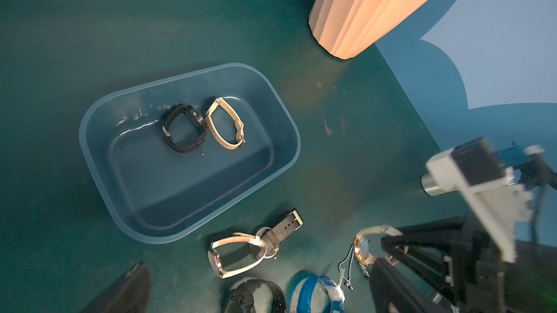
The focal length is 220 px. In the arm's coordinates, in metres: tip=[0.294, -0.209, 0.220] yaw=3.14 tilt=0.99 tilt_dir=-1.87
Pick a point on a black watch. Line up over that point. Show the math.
Black watch: pixel (197, 119)
Going straight down, the gripper lands at: (192, 253)
Gap right in the image ≈ -0.018 m (measured in the arm's xy plane; from this camera angle, the point appears right of the landing spot)
Gap up in the image ≈ 0.148 m
Image right, in the arm's axes = (cos(yaw), sin(yaw)) = (cos(3.14), sin(3.14)) = (-1.000, 0.002)
Image up, in the arm's axes = (-sin(yaw), cos(yaw)) = (-0.002, -1.000)
Move = gap right * image right + gap up * image up = -0.018 * (-1.000, 0.002) + 0.148 * (-0.002, -1.000) = (0.018, -0.148) m
New position = tip + move = (0.294, -0.209) + (0.018, -0.148) = (0.312, -0.357) m
Length of the move = sqrt(0.018^2 + (-0.148)^2) = 0.149 m
Already lined up (within 0.02 m)? 0.149 >= 0.02, so no
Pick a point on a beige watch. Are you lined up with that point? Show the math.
Beige watch: pixel (219, 101)
Going straight down, the gripper lands at: (192, 253)
Gap right in the image ≈ 0.009 m
Gap up in the image ≈ 0.184 m
Image right, in the arm's axes = (cos(yaw), sin(yaw)) = (cos(3.14), sin(3.14)) = (-1.000, 0.002)
Image up, in the arm's axes = (-sin(yaw), cos(yaw)) = (-0.002, -1.000)
Move = gap right * image right + gap up * image up = 0.009 * (-1.000, 0.002) + 0.184 * (-0.002, -1.000) = (-0.009, -0.184) m
New position = tip + move = (0.294, -0.209) + (-0.009, -0.184) = (0.285, -0.393) m
Length of the move = sqrt((-0.009)^2 + (-0.184)^2) = 0.184 m
Lined up (within 0.02 m)? 0.184 >= 0.02, so no
